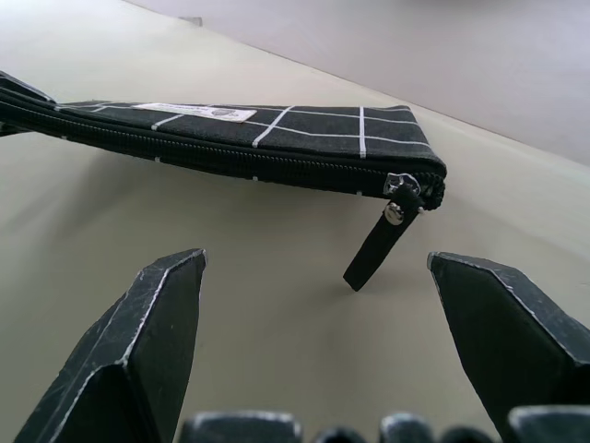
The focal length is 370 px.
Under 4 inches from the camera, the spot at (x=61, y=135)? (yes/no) No
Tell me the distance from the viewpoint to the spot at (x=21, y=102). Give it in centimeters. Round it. About 16 centimeters
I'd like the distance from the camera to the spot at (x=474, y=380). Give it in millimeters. About 80 millimeters
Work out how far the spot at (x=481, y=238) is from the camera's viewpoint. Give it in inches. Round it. About 6 inches
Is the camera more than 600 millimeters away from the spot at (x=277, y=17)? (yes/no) No
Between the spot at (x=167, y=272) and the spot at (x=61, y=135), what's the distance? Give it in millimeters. About 117 millimeters
